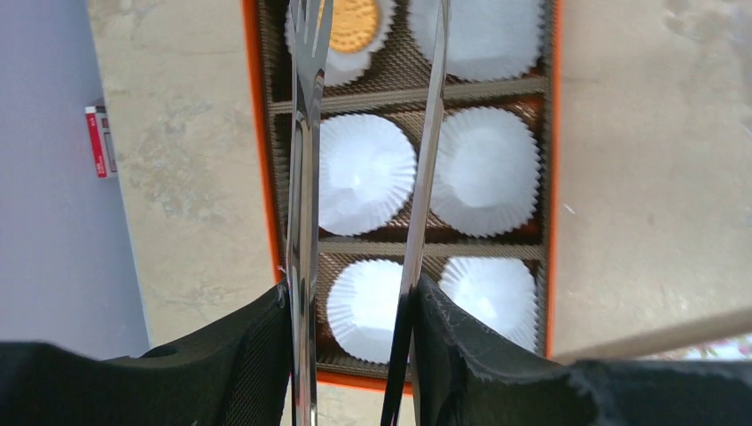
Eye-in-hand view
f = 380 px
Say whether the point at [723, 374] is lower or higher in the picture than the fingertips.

lower

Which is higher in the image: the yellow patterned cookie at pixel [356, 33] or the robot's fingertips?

the yellow patterned cookie at pixel [356, 33]

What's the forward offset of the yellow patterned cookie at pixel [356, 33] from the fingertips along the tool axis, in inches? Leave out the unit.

7.5

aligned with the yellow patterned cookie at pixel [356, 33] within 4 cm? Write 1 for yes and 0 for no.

1

